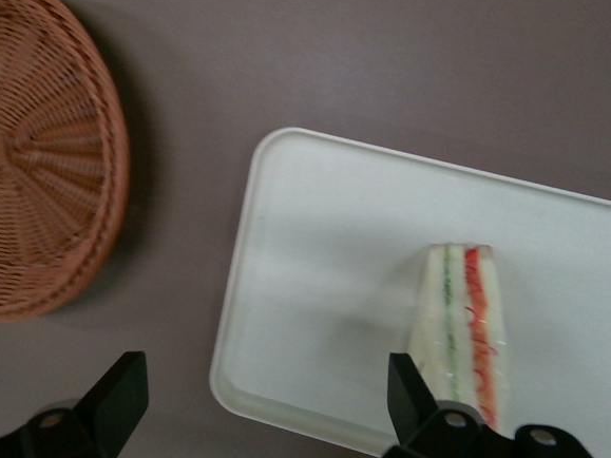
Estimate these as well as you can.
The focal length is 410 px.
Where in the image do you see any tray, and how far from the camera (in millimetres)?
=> <320, 286>, 354 mm
